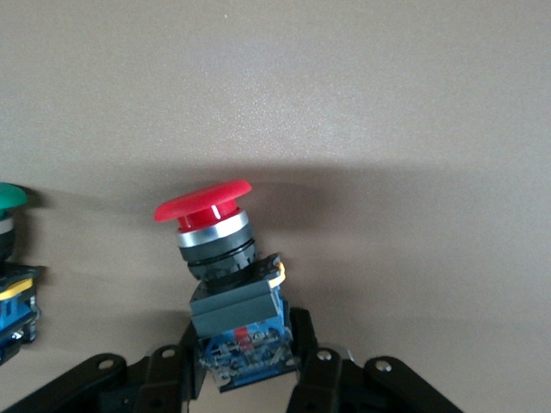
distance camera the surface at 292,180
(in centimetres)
14.7 cm from the camera.
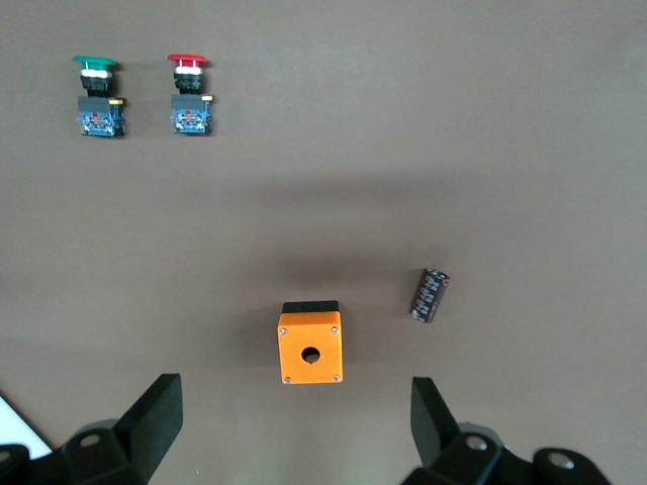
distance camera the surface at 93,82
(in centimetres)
39.6 cm from the camera.
